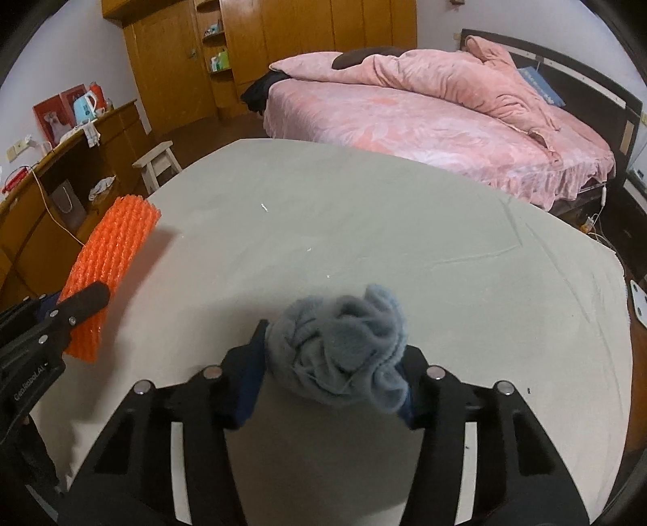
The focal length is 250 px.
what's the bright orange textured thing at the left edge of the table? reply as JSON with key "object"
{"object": "orange bubble-textured sheet or pouch, looks like bubble wrap"}
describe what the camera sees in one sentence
A gripper holds a bunched-up grey-blue cloth over a pale tabletop, with a second gripper holding something orange and textured at left, in a bedroom with a pink-covered bed, a wooden desk and wooden cabinets.
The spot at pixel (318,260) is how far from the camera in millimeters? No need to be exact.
around 164 millimeters
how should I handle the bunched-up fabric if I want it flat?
Pinch two corners, lift, and spread gently.
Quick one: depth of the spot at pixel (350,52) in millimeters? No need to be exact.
around 847 millimeters
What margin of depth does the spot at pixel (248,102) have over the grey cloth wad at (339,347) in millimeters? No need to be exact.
around 1230 millimeters
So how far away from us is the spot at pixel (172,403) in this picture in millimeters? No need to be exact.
around 62 millimeters
